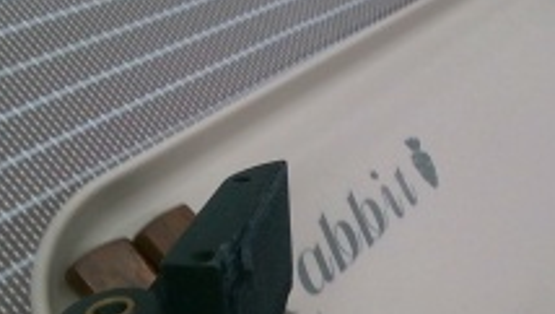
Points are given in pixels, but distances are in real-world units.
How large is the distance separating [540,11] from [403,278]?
0.587ft

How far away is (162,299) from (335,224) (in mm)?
104

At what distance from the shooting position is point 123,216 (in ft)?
0.51

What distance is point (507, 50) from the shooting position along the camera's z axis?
245 mm

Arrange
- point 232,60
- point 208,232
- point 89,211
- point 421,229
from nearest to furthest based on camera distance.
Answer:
point 208,232
point 89,211
point 421,229
point 232,60

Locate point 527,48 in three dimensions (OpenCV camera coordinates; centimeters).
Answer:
(11.7, -5.2, 25.1)

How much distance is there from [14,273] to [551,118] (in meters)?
0.20

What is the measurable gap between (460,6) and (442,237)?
12.1 cm

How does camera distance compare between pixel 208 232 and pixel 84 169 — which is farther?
pixel 84 169

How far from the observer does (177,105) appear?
184mm

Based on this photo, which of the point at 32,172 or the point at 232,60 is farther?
the point at 232,60

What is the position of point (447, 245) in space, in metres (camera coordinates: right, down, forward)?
(0.056, 0.029, 0.179)

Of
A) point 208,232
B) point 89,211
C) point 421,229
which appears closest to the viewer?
point 208,232

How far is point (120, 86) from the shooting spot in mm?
182

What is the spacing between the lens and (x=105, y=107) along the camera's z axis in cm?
17.7

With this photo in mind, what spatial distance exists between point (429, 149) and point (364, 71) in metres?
0.04

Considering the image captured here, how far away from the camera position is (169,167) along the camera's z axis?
0.530ft

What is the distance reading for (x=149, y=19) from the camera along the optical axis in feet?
0.66

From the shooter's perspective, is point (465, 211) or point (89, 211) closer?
point (89, 211)

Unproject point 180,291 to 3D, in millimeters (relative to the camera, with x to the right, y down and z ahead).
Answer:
(-12, 17, 72)

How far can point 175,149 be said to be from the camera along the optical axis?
15.9 centimetres

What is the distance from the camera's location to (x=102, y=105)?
0.18 meters
